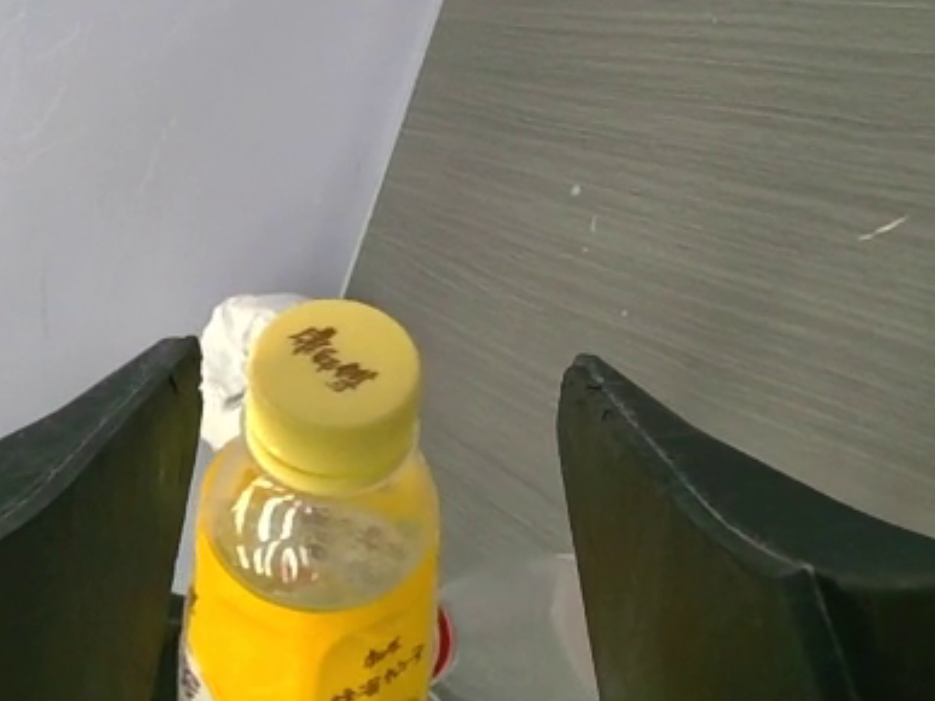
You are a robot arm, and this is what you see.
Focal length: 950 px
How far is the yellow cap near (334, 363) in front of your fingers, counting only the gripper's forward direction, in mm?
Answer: 14 mm
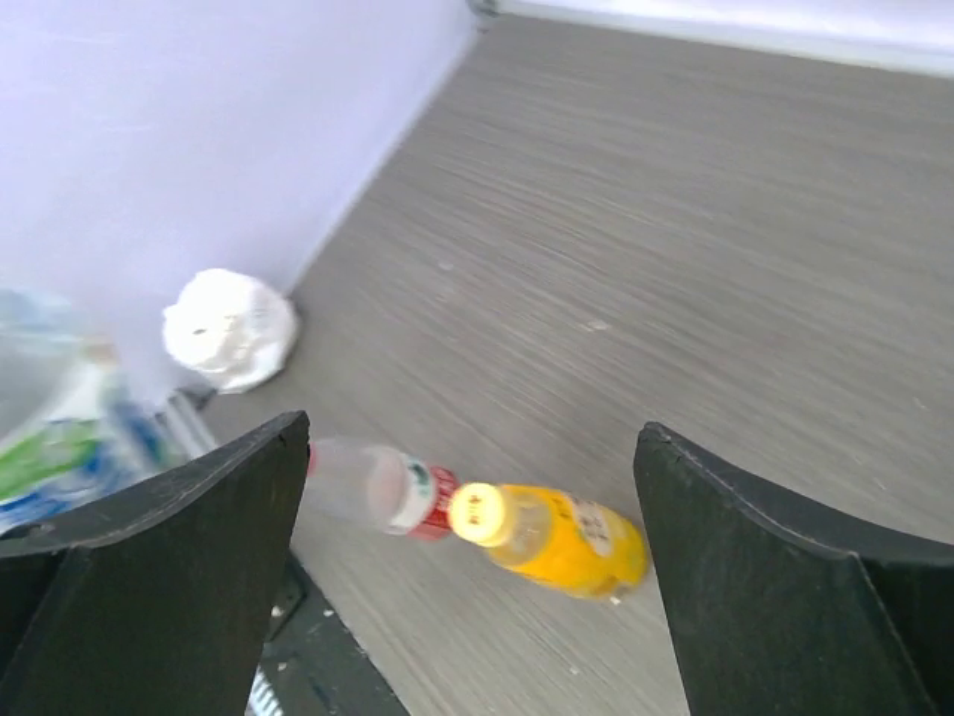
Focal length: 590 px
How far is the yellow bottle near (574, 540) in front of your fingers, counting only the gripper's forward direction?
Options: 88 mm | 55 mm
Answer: 55 mm
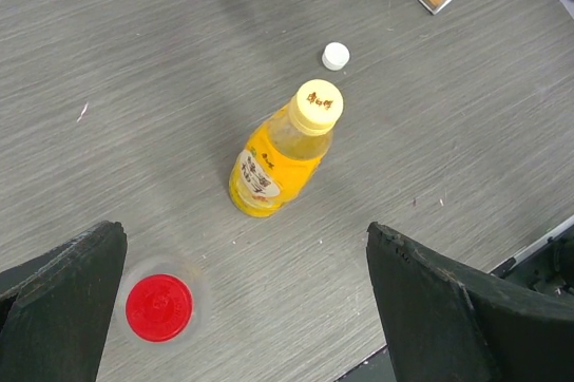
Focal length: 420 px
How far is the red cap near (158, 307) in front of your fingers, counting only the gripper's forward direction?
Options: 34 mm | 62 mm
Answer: 62 mm
